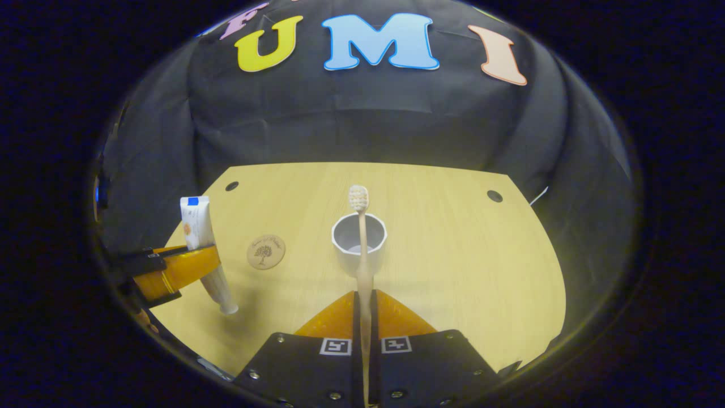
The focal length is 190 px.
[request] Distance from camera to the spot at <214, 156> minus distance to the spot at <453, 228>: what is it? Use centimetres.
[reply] 25.9
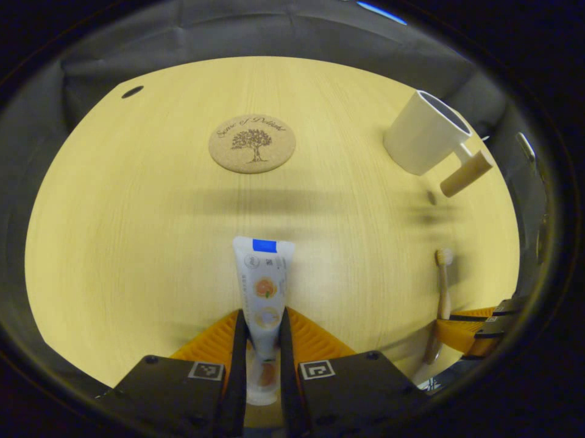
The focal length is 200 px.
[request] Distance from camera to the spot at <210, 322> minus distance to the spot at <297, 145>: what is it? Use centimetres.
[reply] -7.1
